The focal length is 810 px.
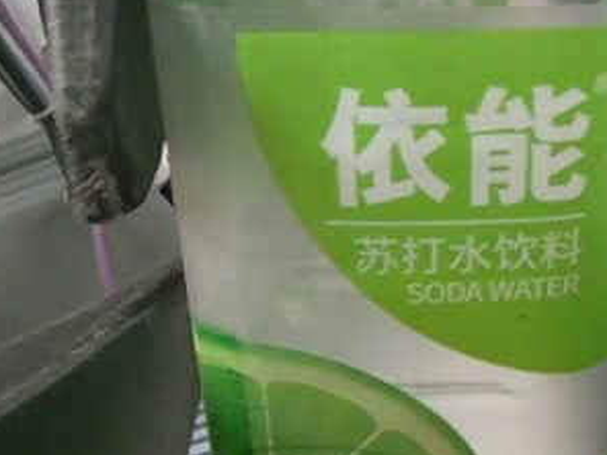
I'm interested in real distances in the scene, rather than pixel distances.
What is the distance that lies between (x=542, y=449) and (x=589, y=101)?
0.05 metres

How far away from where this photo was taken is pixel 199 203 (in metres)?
0.10

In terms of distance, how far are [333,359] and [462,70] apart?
3.9cm

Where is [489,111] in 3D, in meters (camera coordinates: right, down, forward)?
(0.019, -0.012, 0.082)

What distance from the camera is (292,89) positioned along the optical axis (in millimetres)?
83

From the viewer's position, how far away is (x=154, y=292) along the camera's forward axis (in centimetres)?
12.5

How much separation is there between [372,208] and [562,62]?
2.6cm

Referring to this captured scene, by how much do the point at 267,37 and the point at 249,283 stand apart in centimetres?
3.1

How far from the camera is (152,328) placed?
120mm

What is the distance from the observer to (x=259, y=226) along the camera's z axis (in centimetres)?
9.4

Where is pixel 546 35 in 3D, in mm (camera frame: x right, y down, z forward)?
(24, -19, 77)

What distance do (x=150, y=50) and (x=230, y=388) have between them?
1.75 inches

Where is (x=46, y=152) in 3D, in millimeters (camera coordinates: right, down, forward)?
(-278, -84, 927)

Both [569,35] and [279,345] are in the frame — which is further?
[279,345]

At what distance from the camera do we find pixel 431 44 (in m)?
0.08

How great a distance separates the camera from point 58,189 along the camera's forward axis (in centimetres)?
85.0

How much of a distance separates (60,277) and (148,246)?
8.6cm

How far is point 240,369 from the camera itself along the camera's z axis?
0.345 ft

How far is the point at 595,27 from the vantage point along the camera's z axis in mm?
78
